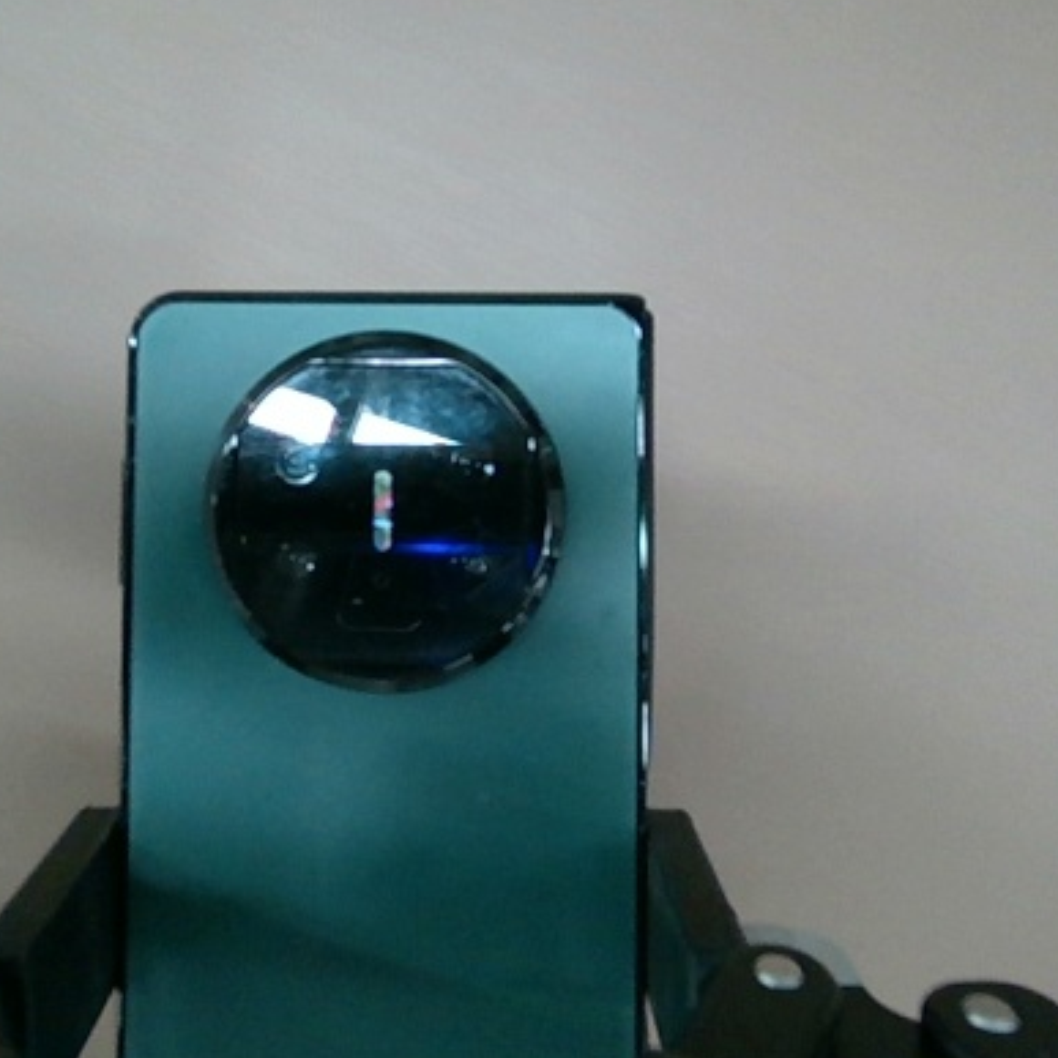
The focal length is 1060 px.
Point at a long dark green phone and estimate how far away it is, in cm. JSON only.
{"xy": [389, 493], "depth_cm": 13.4}
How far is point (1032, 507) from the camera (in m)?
0.24
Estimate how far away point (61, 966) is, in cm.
12.9
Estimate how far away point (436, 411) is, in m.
0.13
